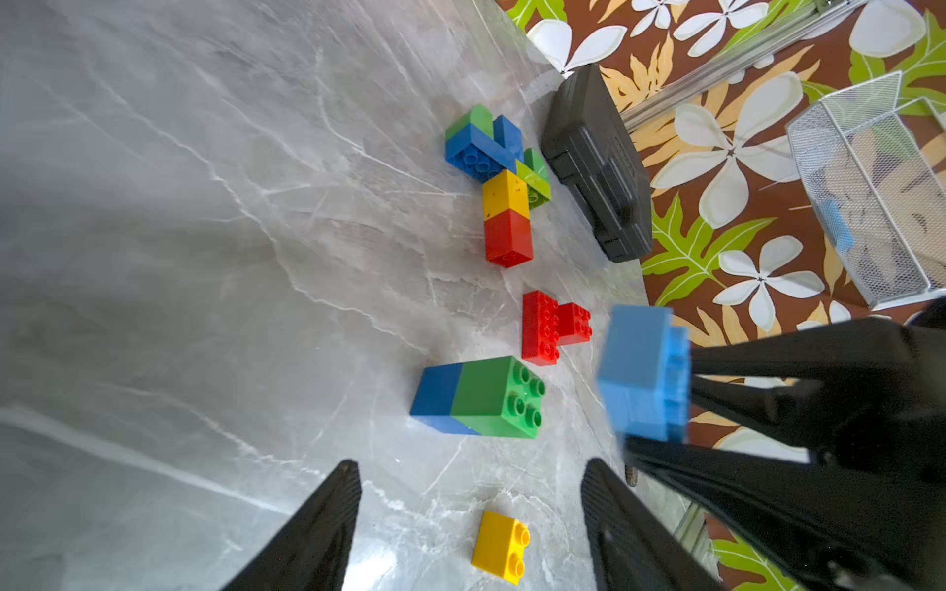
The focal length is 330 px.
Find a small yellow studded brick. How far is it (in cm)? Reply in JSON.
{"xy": [504, 534], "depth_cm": 22.1}
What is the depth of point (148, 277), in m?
0.138
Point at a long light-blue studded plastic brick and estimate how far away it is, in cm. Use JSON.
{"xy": [645, 360], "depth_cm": 10.7}
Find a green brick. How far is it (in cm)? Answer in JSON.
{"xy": [497, 401], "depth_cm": 17.0}
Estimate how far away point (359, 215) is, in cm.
21.9
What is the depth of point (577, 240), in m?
0.469
